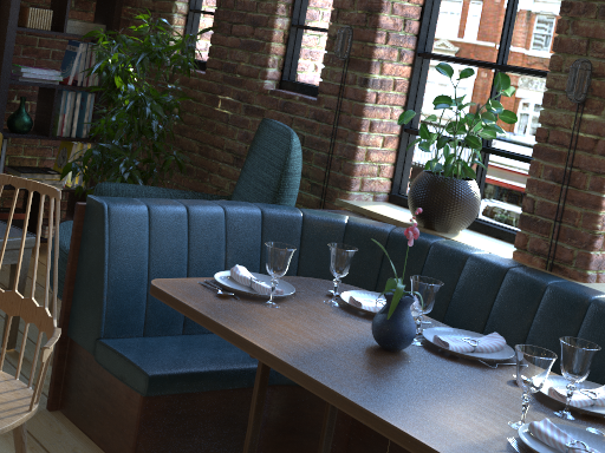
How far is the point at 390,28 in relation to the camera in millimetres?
4529

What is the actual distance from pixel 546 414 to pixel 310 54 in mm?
2661

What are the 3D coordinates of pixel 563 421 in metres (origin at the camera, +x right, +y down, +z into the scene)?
(0.64, 0.48, 2.76)

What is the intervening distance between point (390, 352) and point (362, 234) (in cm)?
109

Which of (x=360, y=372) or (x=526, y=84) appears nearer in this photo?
(x=360, y=372)

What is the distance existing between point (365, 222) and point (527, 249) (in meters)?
0.62

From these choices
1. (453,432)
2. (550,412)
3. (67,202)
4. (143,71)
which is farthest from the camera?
(67,202)

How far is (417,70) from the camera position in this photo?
4.68 meters

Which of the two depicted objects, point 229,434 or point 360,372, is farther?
point 229,434

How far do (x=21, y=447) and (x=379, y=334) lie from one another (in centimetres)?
105

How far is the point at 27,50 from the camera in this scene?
19.5ft

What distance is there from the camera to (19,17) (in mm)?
5628

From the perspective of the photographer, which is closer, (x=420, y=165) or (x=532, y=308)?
(x=532, y=308)

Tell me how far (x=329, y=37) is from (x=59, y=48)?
2079 mm

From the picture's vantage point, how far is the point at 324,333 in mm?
3127

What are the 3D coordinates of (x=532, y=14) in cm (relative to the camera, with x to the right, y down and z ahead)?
(91, -85, 423)

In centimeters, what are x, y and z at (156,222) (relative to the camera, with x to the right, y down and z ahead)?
(-53, -1, 374)

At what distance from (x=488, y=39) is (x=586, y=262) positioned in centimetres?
114

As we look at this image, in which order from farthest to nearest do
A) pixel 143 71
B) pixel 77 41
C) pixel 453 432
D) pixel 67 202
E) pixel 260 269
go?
1. pixel 67 202
2. pixel 77 41
3. pixel 143 71
4. pixel 260 269
5. pixel 453 432

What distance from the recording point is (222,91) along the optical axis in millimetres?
5337

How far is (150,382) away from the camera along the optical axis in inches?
133

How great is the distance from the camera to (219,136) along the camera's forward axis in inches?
212

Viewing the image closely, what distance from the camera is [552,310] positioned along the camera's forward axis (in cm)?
359
